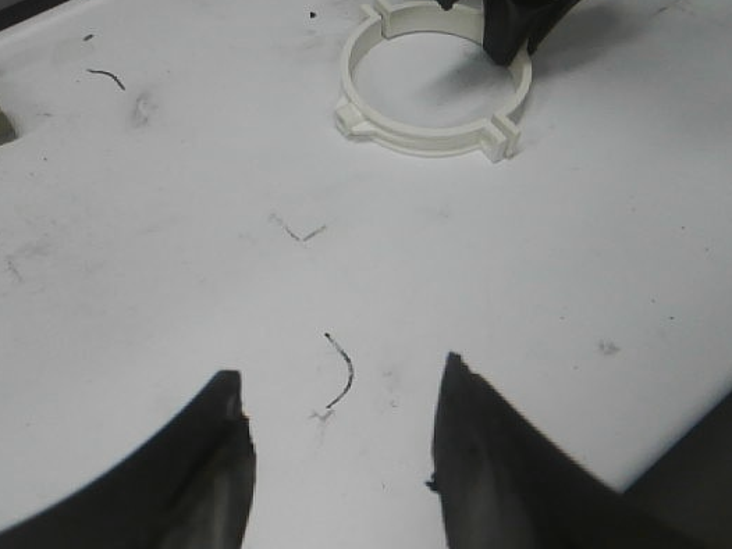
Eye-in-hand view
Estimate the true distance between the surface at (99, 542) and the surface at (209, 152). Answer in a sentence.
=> That's roughly 382 millimeters.
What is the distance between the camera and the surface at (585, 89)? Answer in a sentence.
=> I'd say 452 millimeters.
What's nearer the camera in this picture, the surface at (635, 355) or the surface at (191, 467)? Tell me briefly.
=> Closer: the surface at (191, 467)
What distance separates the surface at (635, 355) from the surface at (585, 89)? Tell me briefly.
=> About 189 millimeters.
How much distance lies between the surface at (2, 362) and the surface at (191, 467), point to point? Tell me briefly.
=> Estimated: 321 millimeters.
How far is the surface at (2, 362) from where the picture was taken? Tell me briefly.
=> About 357 millimeters.
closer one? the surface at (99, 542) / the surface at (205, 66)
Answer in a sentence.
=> The surface at (99, 542) is closer.
